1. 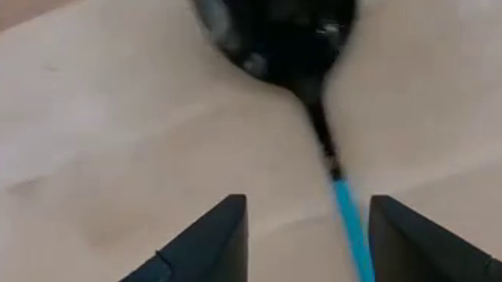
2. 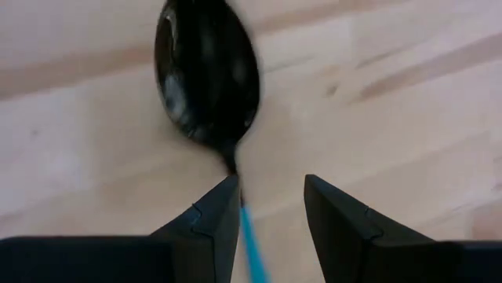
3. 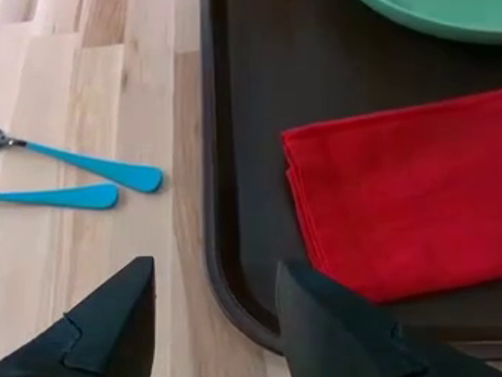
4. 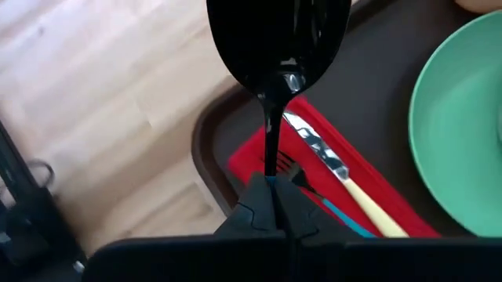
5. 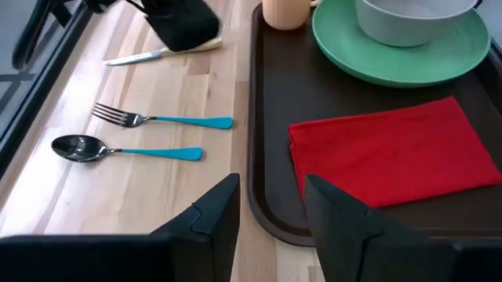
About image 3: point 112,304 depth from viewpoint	7.7 cm
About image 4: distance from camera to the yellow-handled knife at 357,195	29.0 cm
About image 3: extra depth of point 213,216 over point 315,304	21.9 cm
